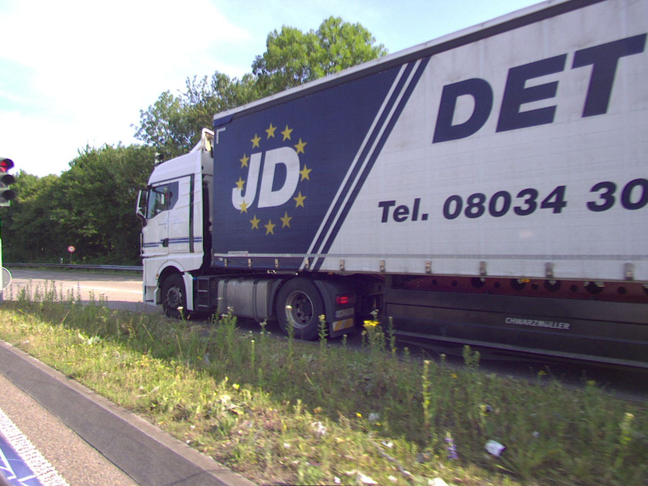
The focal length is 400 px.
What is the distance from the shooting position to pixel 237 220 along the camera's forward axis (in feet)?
23.9

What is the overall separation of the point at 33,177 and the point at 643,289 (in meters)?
76.5

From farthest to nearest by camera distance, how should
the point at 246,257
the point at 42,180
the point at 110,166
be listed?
the point at 42,180
the point at 110,166
the point at 246,257

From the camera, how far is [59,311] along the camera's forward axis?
8.33 meters

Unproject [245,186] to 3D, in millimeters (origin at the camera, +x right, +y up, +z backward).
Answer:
(-1391, 974, -7135)

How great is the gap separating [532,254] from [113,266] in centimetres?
4454

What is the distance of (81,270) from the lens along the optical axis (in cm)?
3910

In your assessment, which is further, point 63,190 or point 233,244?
point 63,190

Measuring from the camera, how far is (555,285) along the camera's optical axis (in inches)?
233

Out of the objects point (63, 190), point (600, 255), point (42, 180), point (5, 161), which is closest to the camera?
point (600, 255)

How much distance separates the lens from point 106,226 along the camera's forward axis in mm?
40267

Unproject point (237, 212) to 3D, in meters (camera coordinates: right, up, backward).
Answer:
(-1.57, 0.55, -7.30)

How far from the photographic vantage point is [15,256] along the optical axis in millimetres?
65664

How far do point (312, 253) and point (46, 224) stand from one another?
53.7m

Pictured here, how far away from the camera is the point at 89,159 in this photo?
38.2 m

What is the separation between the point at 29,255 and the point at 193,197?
69.6 m

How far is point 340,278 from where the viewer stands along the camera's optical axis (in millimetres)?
7816

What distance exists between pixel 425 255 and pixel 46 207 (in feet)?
178

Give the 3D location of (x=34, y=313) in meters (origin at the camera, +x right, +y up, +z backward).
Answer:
(-5.69, -1.35, -7.80)

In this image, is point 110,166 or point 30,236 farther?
point 30,236

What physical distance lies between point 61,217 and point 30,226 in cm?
1323

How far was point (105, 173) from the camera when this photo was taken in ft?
123

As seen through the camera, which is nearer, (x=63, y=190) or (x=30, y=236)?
(x=63, y=190)
